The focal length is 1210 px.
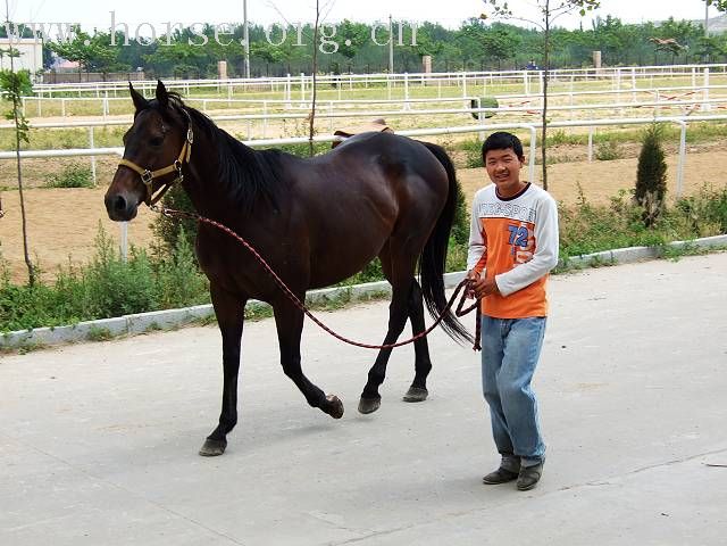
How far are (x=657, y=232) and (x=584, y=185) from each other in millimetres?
4688

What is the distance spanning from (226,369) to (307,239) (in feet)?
2.84

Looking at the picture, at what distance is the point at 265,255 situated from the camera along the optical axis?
6621 mm

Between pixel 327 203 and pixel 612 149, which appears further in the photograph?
pixel 612 149

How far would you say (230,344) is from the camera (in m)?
6.76

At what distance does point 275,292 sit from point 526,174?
1115cm

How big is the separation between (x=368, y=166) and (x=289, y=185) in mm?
873

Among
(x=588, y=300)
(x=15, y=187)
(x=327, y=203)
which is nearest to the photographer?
(x=327, y=203)

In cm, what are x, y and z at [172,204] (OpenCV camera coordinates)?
(-166, -60, 1047)

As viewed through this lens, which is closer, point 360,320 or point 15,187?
point 360,320

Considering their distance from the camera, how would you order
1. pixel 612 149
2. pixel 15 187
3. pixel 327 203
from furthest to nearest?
1. pixel 612 149
2. pixel 15 187
3. pixel 327 203

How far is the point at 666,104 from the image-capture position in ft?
74.0

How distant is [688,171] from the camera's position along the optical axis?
755 inches

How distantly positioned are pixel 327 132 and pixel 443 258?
58.7 ft

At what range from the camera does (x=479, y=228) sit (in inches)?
231

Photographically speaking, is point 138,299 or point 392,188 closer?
point 392,188

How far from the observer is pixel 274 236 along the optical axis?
21.9ft

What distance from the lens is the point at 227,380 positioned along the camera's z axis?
673cm

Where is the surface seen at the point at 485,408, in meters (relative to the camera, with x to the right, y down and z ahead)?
(0.74, 0.82, 7.32)

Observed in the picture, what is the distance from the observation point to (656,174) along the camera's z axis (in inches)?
547

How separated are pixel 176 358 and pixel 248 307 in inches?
54.7

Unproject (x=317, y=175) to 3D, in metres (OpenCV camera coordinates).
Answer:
(-0.27, -0.58, 7.17)

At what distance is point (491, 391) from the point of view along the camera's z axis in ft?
19.1
